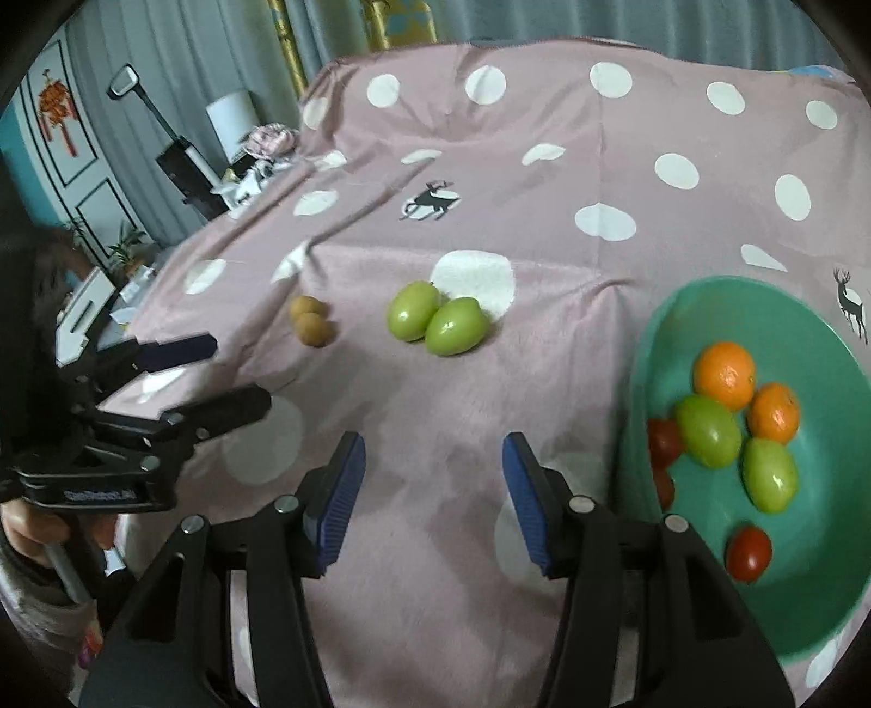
How wide does the hand have to open to take the green apple at pixel column 458, row 328 in cm? Digits only.
Answer: 4.3
What is the depth value of the brown fruit at pixel column 313, row 330 in cm? Digits only.
Answer: 24.7
closest to cam between the brighter round red tomato at pixel column 663, row 433 and the green apple at pixel column 458, row 328?
Answer: brighter round red tomato
